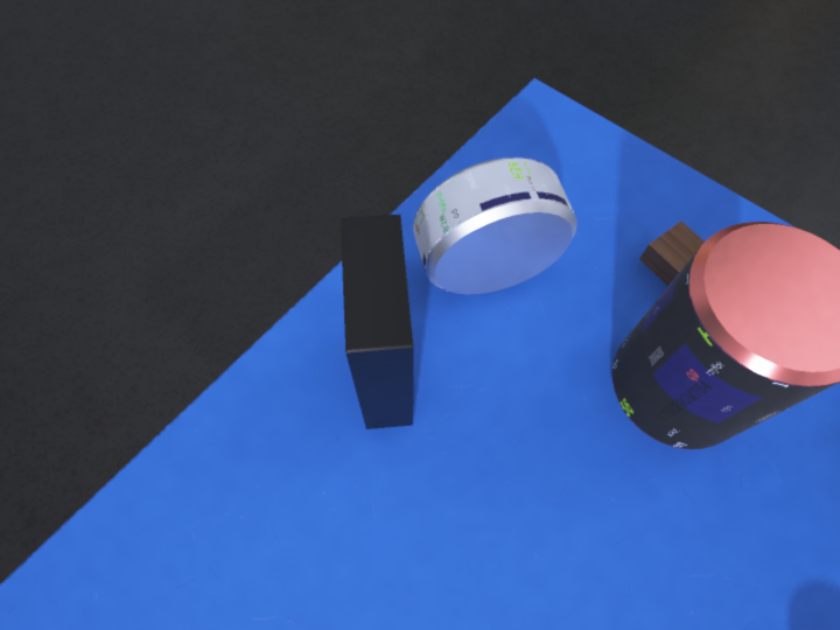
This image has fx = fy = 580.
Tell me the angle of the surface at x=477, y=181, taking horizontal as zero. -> 16°.
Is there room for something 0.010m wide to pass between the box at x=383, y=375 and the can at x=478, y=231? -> Yes.
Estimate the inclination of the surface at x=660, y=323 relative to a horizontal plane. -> 90°.
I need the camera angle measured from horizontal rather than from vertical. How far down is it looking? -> 64°.
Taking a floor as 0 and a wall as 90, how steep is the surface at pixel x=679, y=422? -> 90°.
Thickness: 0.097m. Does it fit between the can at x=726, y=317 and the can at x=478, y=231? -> No.
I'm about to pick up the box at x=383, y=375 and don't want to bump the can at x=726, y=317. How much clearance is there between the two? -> 0.112m.
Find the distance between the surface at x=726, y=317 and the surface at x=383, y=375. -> 0.136m.
